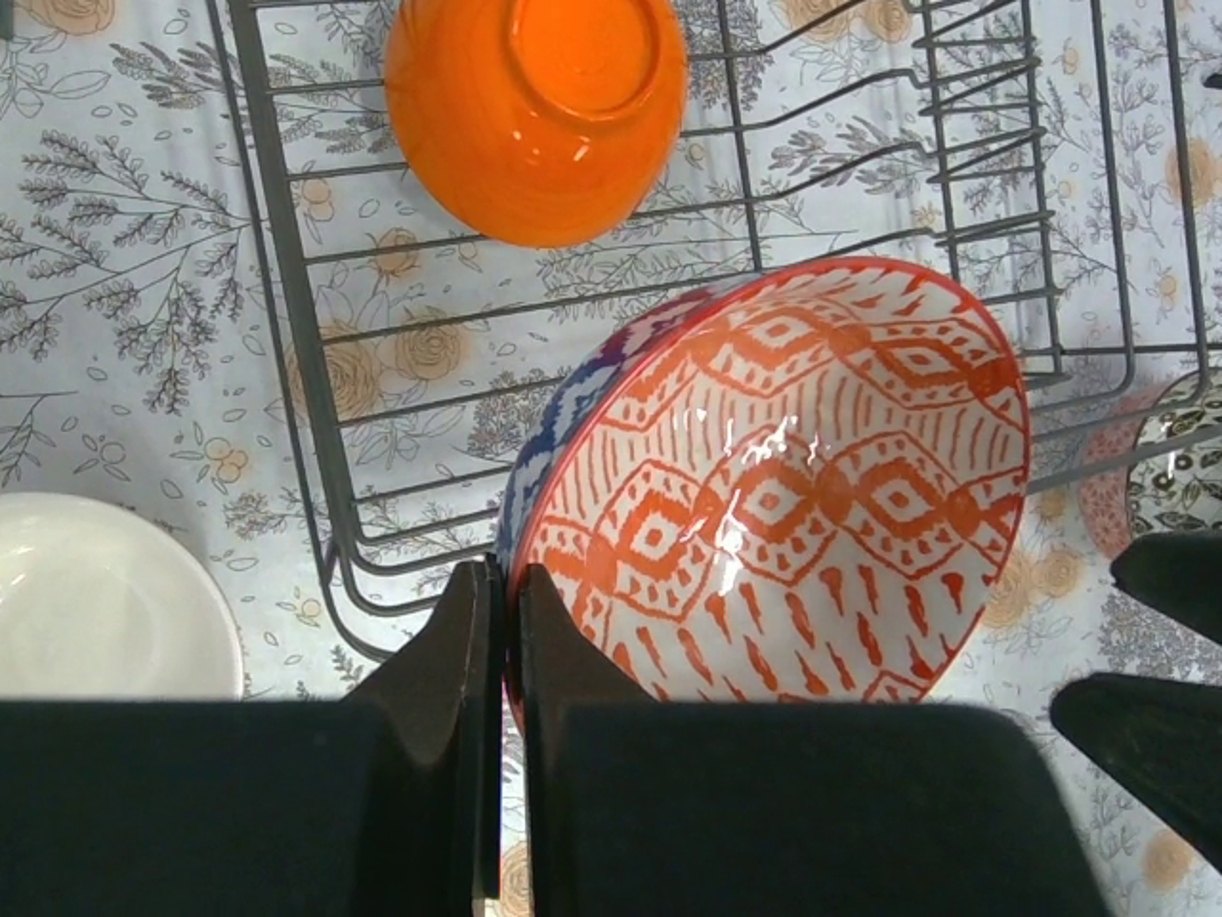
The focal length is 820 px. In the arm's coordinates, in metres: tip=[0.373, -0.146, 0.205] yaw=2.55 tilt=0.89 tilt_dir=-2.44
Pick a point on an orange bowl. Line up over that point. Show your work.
Orange bowl: at (531, 85)
Spot straight below the gripper: (361, 501)
Gap right in the picture ~ 0.043 m
Gap up in the picture ~ 0.139 m
Picture right, in the arm's axes = (cos(yaw), sin(yaw)) = (cos(2.55), sin(2.55)) = (-0.830, 0.558)
Picture up, in the arm's axes = (-sin(yaw), cos(yaw)) = (-0.558, -0.830)
Move = gap right * picture right + gap up * picture up = 0.043 * (-0.830, 0.558) + 0.139 * (-0.558, -0.830) = (-0.113, -0.091) m
New position = tip + move = (0.373, -0.146) + (-0.113, -0.091) = (0.260, -0.237) m
Distance to move = sqrt((-0.113)**2 + (-0.091)**2) = 0.145 m
Lined up before moving (within 0.02 m)? 0.145 >= 0.02, so no
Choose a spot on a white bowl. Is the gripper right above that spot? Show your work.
White bowl: at (31, 597)
Spot straight below the gripper: (361, 501)
Gap right in the picture ~ -0.117 m
Gap up in the picture ~ -0.032 m
Picture right, in the arm's axes = (cos(yaw), sin(yaw)) = (cos(2.55), sin(2.55)) = (-0.830, 0.558)
Picture up, in the arm's axes = (-sin(yaw), cos(yaw)) = (-0.558, -0.830)
Move = gap right * picture right + gap up * picture up = -0.117 * (-0.830, 0.558) + (-0.032) * (-0.558, -0.830) = (0.115, -0.039) m
New position = tip + move = (0.373, -0.146) + (0.115, -0.039) = (0.488, -0.185) m
Distance to move = sqrt(0.115**2 + (-0.039)**2) = 0.121 m
Lined up (within 0.02 m)? 0.121 >= 0.02, so no
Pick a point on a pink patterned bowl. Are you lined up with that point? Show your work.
Pink patterned bowl: at (762, 507)
Spot straight below the gripper: (361, 501)
Gap right in the picture ~ 0.074 m
Gap up in the picture ~ 0.009 m
Picture right, in the arm's axes = (cos(yaw), sin(yaw)) = (cos(2.55), sin(2.55)) = (-0.830, 0.558)
Picture up, in the arm's axes = (-sin(yaw), cos(yaw)) = (-0.558, -0.830)
Move = gap right * picture right + gap up * picture up = 0.074 * (-0.830, 0.558) + 0.009 * (-0.558, -0.830) = (-0.066, 0.034) m
New position = tip + move = (0.373, -0.146) + (-0.066, 0.034) = (0.307, -0.112) m
Distance to move = sqrt((-0.066)**2 + 0.034**2) = 0.074 m
Lined up (within 0.02 m)? 0.074 >= 0.02, so no
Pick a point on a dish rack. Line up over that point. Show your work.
Dish rack: at (974, 109)
Spot straight below the gripper: (361, 501)
Gap right in the picture ~ 0.287 m
Gap up in the picture ~ 0.184 m
Picture right, in the arm's axes = (cos(yaw), sin(yaw)) = (cos(2.55), sin(2.55)) = (-0.830, 0.558)
Picture up, in the arm's axes = (-sin(yaw), cos(yaw)) = (-0.558, -0.830)
Move = gap right * picture right + gap up * picture up = 0.287 * (-0.830, 0.558) + 0.184 * (-0.558, -0.830) = (-0.341, 0.007) m
New position = tip + move = (0.373, -0.146) + (-0.341, 0.007) = (0.032, -0.139) m
Distance to move = sqrt((-0.341)**2 + 0.007**2) = 0.341 m
Lined up before moving (within 0.02 m)? 0.341 >= 0.02, so no
